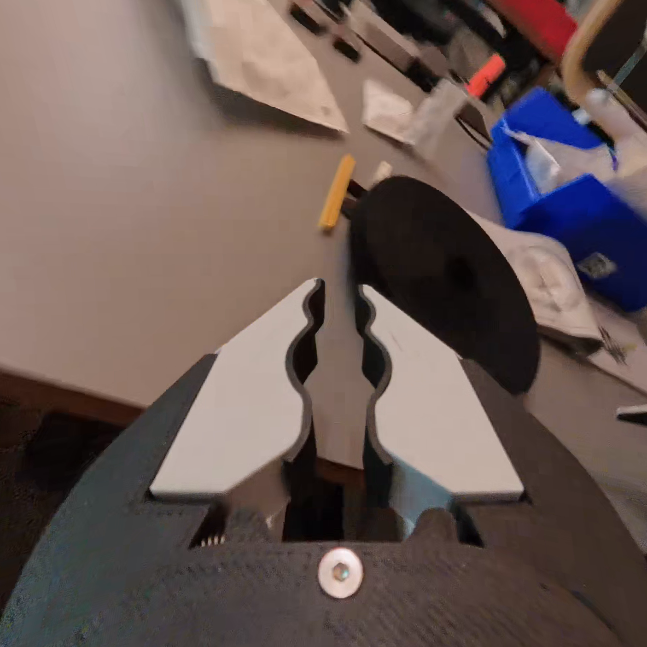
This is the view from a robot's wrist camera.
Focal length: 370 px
Q1. Tell me: the table at x=48, y=165 or the yellow Lego beam at x=337, y=194, which is nearer the camera?
A1. The table.

Q2. How far is the table at x=48, y=165 located from the yellow Lego beam at x=337, y=194? A rough figure will do.
A2. 18 cm.

Q3. Distance between the black strap roll at x=440, y=285 and point x=19, y=311 please
A rough figure will do.
A3. 22 cm.

Q4. What distance separates the black strap roll at x=440, y=285 from the camera? A rough figure will do.
A4. 25 cm.

